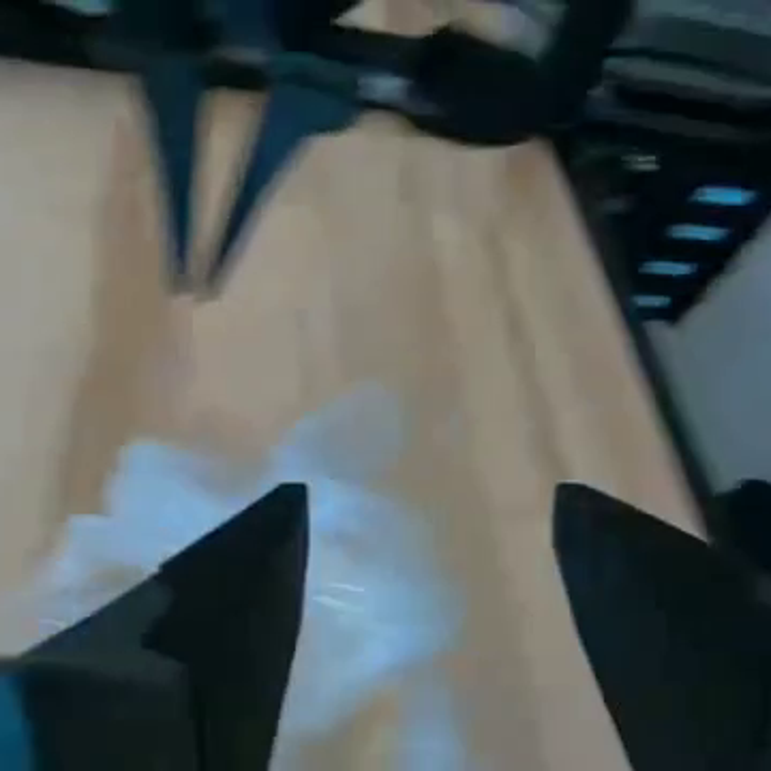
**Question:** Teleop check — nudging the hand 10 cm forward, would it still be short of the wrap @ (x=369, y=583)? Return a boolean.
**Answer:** true

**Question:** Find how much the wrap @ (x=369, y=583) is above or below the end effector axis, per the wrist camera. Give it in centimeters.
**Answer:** down 12.4

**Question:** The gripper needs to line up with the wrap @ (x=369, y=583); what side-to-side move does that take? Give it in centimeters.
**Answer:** left 1.1

